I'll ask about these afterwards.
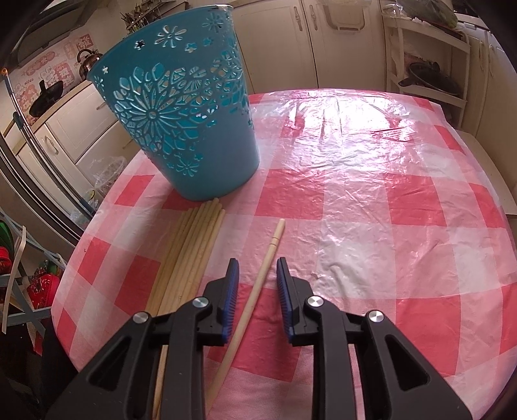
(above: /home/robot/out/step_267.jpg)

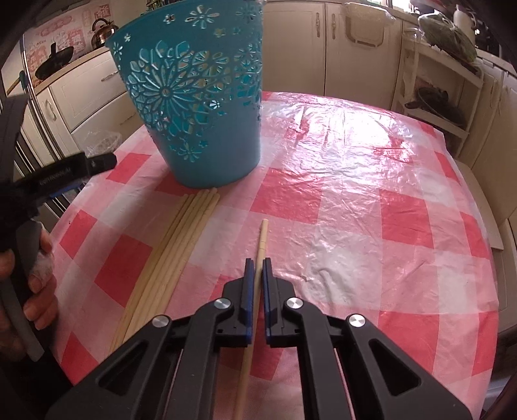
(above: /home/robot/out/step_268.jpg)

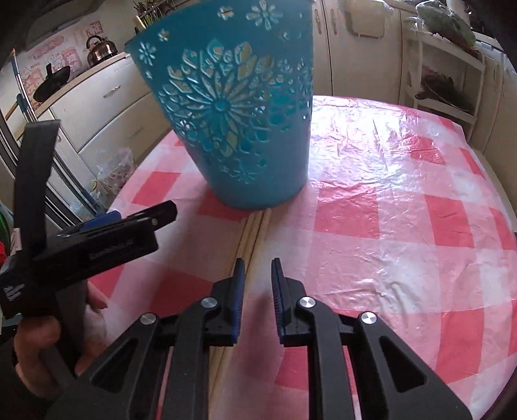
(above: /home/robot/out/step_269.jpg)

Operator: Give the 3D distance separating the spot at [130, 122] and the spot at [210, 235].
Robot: 124.3 centimetres.
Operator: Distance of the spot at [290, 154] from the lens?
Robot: 13.8 centimetres.
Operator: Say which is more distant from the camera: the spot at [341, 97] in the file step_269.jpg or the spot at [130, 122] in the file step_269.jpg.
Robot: The spot at [130, 122] in the file step_269.jpg.
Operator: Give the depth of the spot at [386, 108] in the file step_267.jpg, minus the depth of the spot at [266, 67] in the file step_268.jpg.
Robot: -64.9 centimetres.
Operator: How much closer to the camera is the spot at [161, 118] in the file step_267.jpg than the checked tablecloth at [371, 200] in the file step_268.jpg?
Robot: 4.6 centimetres.
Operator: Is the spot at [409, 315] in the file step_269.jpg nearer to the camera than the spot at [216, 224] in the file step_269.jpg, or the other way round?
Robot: The spot at [409, 315] in the file step_269.jpg.
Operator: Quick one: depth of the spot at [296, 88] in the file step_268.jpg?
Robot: 91.3 centimetres.
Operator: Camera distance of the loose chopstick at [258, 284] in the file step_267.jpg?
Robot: 12.6 centimetres.
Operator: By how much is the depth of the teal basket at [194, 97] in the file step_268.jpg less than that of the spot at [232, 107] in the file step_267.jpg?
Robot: 2.6 centimetres.
